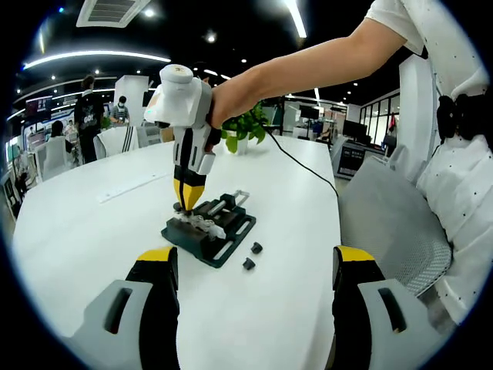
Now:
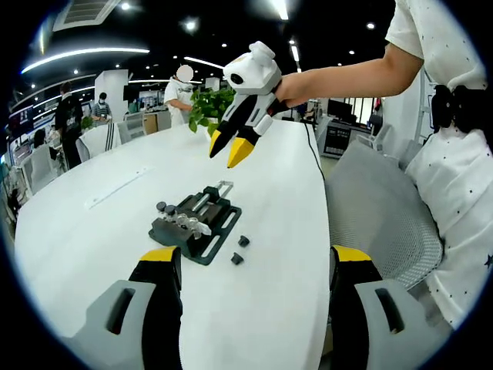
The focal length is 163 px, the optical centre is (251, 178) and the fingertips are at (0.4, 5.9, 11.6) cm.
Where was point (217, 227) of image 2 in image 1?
[231, 232]
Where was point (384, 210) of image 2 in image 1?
[396, 222]
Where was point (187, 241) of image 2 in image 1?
[200, 243]
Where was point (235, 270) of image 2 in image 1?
[246, 274]
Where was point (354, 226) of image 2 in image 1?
[367, 237]
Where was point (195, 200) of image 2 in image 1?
[210, 206]
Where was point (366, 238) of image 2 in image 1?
[378, 249]
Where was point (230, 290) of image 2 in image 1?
[239, 293]
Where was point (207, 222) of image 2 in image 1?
[222, 226]
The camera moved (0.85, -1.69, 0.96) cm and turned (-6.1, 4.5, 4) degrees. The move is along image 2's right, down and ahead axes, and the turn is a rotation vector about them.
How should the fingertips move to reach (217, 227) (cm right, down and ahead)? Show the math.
Same point in image 1: (231, 232)
Lens distortion: small
Corrected for the turn = (231, 232) rotated by (6.1, -4.5, -4) degrees = (222, 216)
Parallax in y = 216 - 227 = -11 px
Pixels from centre = 216 - 178 = 38 px
Depth = (focal length × move down - pixels from centre × move ahead) / parallax = (163 × (-1.69) - 38 × 0.96) / (-11) = (-275.47 - 36.48) / (-11) = -311.95 / (-11) = 28.4 cm
Right of the camera ≈ -6.3 cm
Down from the camera ≈ 8.9 cm
Offset = (right, down, depth) - fingertips = (-6.3, 8.9, 28.4) - (0.4, 5.9, 11.6) = (-6.7, 3.0, 16.8) cm
Is that point where the fingertips would close? no
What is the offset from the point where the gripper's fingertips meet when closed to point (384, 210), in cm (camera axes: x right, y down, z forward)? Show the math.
Same point in image 1: (396, 222)
Lens distortion: too large to triangulate
Estimated depth ≈ 21.3 cm
Right of the camera ≈ 23.6 cm
Down from the camera ≈ 5.7 cm
Offset = (right, down, depth) - fingertips = (23.6, 5.7, 21.3) - (0.4, 5.9, 11.6) = (23.2, -0.2, 9.7) cm
Is that point where the fingertips would close? no
